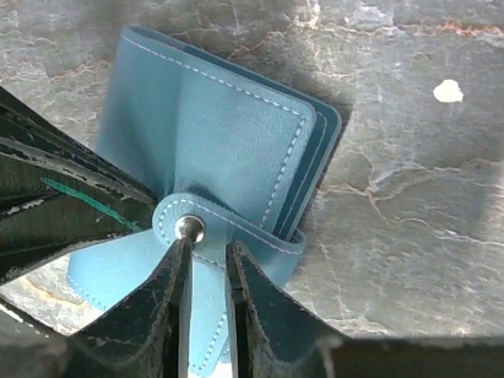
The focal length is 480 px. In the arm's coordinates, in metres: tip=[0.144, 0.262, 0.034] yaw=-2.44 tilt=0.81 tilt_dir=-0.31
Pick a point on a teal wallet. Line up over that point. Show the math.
Teal wallet: pixel (228, 144)
Going straight down, the gripper lands at: (212, 247)
Gap right in the picture ≈ 0.005 m
Gap up in the picture ≈ 0.034 m
Picture right, in the arm's axes = (cos(yaw), sin(yaw)) = (cos(-2.44), sin(-2.44)) = (-0.764, -0.645)
Picture up, in the arm's axes = (-sin(yaw), cos(yaw)) = (0.645, -0.764)
Move = gap right × picture right + gap up × picture up = 0.005 × (-0.764, -0.645) + 0.034 × (0.645, -0.764) = (0.018, -0.029) m
Target = tip + move = (0.144, 0.262) + (0.018, -0.029) = (0.162, 0.233) m
Distance to move = √(0.018² + (-0.029)²) = 0.034 m
Lined up before moving (within 0.02 m)? 0.034 ≥ 0.02, so no
